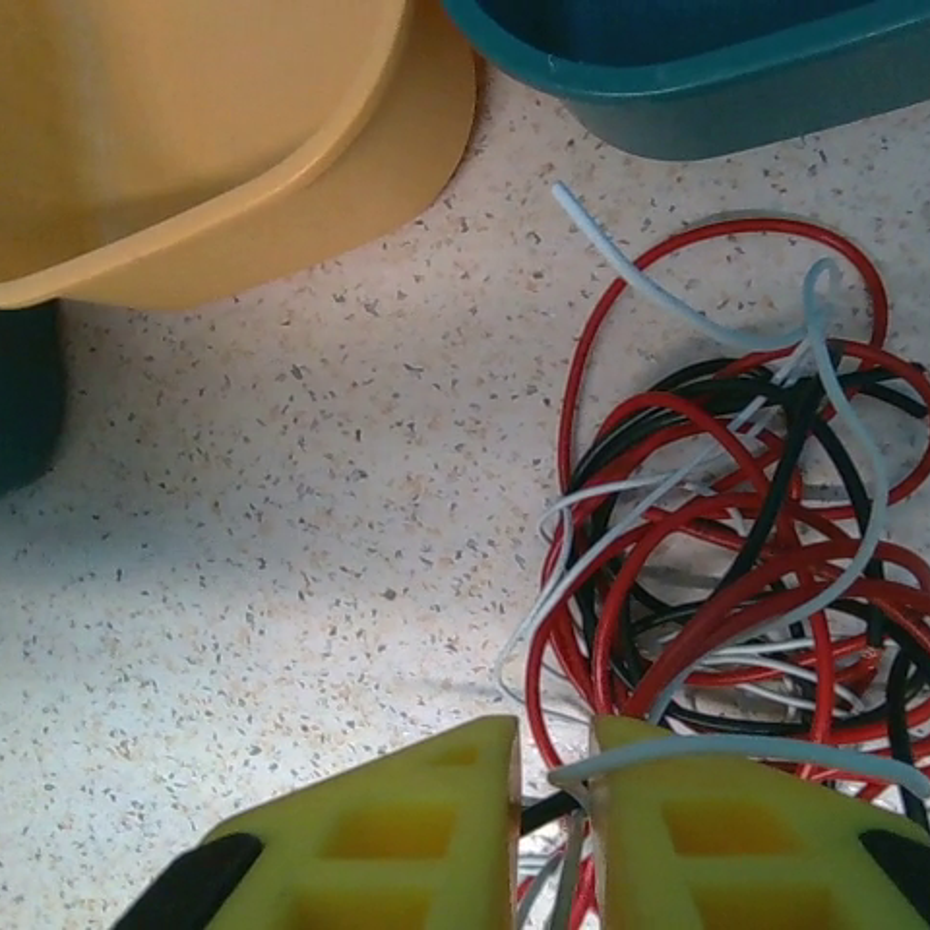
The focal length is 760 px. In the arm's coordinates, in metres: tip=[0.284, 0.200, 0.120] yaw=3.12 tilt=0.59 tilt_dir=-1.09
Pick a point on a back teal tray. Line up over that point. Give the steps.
Back teal tray: at (671, 78)
Going straight down, the gripper lands at: (656, 654)
Error right in the image ≈ 0.010 m
Error up in the image ≈ 0.105 m
Image right, in the arm's axes = (cos(yaw), sin(yaw)) = (cos(3.12), sin(3.12)) = (-1.000, 0.022)
Image up, in the arm's axes = (-sin(yaw), cos(yaw)) = (-0.022, -1.000)
Move = error right × image right + error up × image up = 0.010 × (-1.000, 0.022) + 0.105 × (-0.022, -1.000) = (-0.012, -0.105) m
Target = tip + move = (0.284, 0.200) + (-0.012, -0.105) = (0.272, 0.095) m
Distance to move = √((-0.012)² + (-0.105)²) = 0.106 m
Lined up before moving (within 0.02 m)? 0.106 ≥ 0.02, so no
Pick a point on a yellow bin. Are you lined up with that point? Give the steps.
Yellow bin: at (138, 154)
Going straight down, the gripper lands at: (656, 654)
Error right in the image ≈ -0.175 m
Error up in the image ≈ 0.150 m
Image right, in the arm's axes = (cos(yaw), sin(yaw)) = (cos(3.12), sin(3.12)) = (-1.000, 0.022)
Image up, in the arm's axes = (-sin(yaw), cos(yaw)) = (-0.022, -1.000)
Move = error right × image right + error up × image up = -0.175 × (-1.000, 0.022) + 0.150 × (-0.022, -1.000) = (0.172, -0.154) m
Target = tip + move = (0.284, 0.200) + (0.172, -0.154) = (0.456, 0.046) m
Distance to move = √(0.172² + (-0.154)²) = 0.231 m
Lined up (within 0.02 m)? 0.231 ≥ 0.02, so no
